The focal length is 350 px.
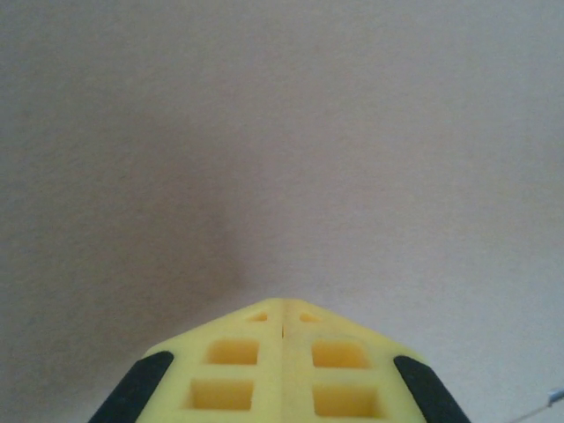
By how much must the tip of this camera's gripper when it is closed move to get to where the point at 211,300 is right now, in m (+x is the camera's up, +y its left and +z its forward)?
(0.002, 0.022, 0.010)

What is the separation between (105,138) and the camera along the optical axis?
0.293 ft

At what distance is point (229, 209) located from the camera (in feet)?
0.35

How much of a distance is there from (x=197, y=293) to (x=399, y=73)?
4.34 inches

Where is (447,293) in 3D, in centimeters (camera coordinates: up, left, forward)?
(-3.8, -7.6, 15.7)

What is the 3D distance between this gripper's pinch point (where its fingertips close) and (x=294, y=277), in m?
0.03

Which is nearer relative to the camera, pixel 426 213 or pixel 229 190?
pixel 229 190

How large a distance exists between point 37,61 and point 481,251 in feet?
0.61

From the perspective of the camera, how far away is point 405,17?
133mm

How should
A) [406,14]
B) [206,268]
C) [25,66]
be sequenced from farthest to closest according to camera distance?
[406,14] > [206,268] > [25,66]

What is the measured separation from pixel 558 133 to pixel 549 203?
0.128ft

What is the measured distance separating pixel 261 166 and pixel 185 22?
4.6 centimetres

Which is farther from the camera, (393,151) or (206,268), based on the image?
(393,151)

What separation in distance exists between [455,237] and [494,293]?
46 millimetres

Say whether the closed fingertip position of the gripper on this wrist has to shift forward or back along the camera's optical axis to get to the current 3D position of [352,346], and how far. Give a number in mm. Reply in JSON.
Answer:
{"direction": "back", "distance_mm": 26}

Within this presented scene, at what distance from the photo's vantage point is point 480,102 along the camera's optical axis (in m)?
0.16

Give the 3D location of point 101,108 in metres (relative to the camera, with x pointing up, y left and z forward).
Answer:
(0.026, 0.046, 0.088)

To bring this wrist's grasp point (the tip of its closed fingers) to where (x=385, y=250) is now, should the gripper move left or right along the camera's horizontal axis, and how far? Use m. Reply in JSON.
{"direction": "right", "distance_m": 0.041}

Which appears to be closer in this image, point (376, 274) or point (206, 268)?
point (206, 268)

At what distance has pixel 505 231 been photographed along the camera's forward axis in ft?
0.57

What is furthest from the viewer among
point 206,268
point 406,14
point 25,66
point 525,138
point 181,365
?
point 525,138

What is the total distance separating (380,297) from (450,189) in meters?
0.06

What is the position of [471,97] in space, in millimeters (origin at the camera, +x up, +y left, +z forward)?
(51, -86, 154)

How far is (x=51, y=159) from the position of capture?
8.4 cm

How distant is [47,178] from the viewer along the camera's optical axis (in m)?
0.08

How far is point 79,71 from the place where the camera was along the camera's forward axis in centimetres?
8.6

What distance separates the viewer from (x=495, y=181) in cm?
16.8
